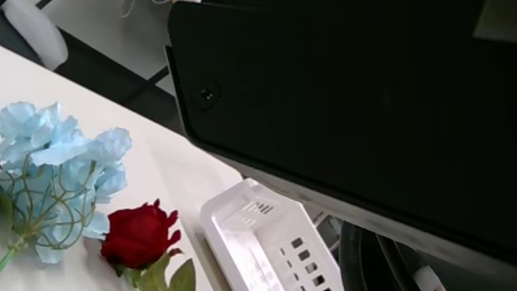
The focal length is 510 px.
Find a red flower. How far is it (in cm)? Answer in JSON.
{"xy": [143, 235], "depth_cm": 51.6}
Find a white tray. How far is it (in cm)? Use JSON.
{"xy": [280, 273], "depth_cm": 92.7}
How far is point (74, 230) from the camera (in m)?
0.420
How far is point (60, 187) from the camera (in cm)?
39.8
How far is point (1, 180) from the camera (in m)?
0.398
